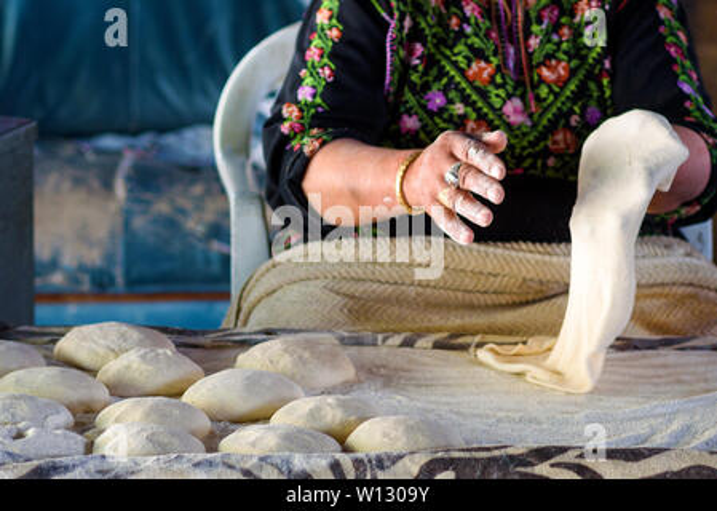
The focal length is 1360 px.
Going straight from the raw dough at (601, 251) to the gold bracelet at (401, 184) covers 0.3 metres.
The range from the camera to the gold bracelet at (401, 184) is 1.7 metres.
The distance from the camera to the raw dough at (601, 251) is 1.5 metres.
